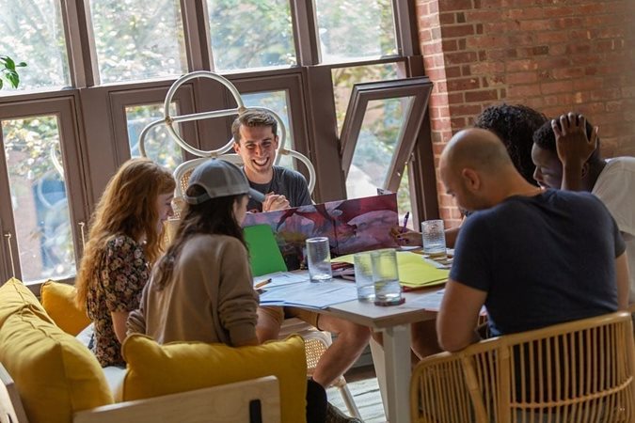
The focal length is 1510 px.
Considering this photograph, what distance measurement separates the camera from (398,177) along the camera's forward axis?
25.2 ft

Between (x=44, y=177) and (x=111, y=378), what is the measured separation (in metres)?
2.55

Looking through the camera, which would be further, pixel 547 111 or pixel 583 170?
pixel 547 111

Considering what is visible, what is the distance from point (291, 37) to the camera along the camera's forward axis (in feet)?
24.4

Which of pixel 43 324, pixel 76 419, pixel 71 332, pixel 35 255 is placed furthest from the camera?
pixel 35 255

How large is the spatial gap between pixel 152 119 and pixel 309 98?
0.81 metres

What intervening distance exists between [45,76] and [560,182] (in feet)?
10.4

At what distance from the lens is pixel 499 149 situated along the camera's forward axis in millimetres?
3546

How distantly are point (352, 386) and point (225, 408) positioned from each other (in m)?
3.16

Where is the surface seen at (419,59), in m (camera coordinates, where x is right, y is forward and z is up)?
(0.52, 7.69, 0.78)

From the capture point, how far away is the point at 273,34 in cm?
739

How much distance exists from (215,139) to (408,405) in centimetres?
338

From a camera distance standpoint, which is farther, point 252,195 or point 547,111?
point 547,111

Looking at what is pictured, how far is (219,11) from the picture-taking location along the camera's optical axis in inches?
285

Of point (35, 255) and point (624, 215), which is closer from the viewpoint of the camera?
point (624, 215)

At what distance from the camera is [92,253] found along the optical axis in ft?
15.3

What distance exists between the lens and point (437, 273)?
464 cm

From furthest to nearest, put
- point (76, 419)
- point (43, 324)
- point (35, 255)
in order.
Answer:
point (35, 255), point (43, 324), point (76, 419)

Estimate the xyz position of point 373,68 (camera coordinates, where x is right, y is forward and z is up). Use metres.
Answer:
(0.29, 7.66, 0.73)

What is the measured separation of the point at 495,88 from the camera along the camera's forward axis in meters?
7.59

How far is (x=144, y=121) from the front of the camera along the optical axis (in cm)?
712

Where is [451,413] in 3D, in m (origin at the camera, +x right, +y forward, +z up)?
(0.33, 3.71, -0.50)

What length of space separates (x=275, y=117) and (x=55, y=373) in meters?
3.01
